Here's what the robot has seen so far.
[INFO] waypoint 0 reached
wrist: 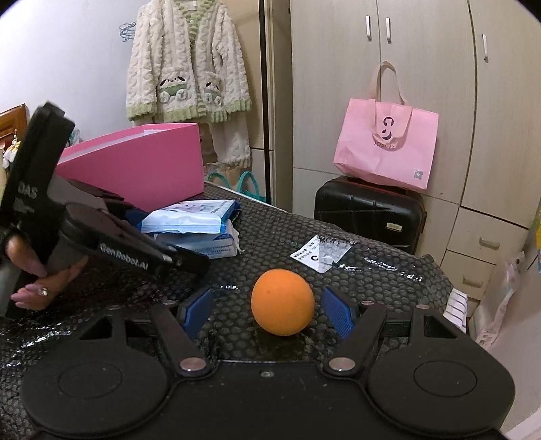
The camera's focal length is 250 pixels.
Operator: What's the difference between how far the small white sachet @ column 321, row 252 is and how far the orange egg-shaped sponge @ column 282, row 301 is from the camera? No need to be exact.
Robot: 9 cm behind.
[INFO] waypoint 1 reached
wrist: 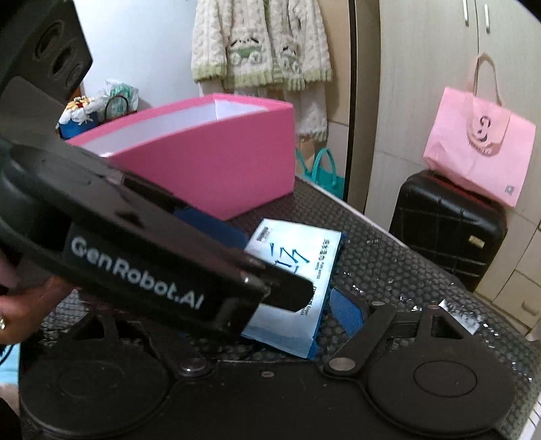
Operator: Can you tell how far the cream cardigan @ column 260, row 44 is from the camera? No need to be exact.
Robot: That's 71 cm.
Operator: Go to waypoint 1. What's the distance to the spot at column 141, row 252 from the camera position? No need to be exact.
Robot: Around 5 cm.
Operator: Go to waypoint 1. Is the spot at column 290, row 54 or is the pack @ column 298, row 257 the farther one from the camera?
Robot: the spot at column 290, row 54
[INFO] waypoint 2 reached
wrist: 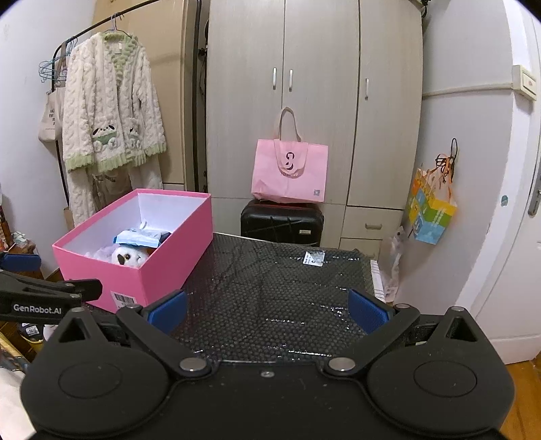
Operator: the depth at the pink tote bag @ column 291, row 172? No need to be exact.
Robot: Estimated at 104 cm.
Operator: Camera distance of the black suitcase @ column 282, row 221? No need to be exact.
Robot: Estimated at 104 cm.
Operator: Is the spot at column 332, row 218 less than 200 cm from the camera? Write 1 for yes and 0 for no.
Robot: 1
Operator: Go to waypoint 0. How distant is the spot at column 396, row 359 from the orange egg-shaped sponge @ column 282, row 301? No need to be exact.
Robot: Roughly 9 cm in a straight line.
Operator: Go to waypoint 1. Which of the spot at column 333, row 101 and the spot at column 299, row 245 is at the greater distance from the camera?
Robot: The spot at column 333, row 101, I'd say.
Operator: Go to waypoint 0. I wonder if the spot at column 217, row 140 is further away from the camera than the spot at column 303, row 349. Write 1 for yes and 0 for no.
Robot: 1
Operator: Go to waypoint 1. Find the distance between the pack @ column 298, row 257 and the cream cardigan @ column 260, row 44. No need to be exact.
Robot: approx 86 cm
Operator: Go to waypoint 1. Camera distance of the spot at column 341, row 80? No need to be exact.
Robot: Its depth is about 91 cm.
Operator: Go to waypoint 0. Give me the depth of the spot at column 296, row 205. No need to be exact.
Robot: Roughly 111 cm from the viewpoint.
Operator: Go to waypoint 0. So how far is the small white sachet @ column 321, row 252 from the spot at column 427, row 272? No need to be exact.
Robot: They're about 10 cm apart.
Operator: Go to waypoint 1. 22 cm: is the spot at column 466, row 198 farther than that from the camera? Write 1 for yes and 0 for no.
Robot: 1
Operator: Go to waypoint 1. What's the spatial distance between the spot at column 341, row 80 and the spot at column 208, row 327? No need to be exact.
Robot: roughly 114 cm
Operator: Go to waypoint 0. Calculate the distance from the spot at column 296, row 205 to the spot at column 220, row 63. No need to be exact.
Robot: Best guess: 74 cm.
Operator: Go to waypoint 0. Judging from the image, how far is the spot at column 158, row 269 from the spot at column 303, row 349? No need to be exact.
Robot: Just about 11 cm.
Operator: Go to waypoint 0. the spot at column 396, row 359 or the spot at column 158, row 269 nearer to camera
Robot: The spot at column 396, row 359, it seems.
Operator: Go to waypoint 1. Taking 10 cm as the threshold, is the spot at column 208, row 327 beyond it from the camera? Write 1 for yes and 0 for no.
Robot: 0
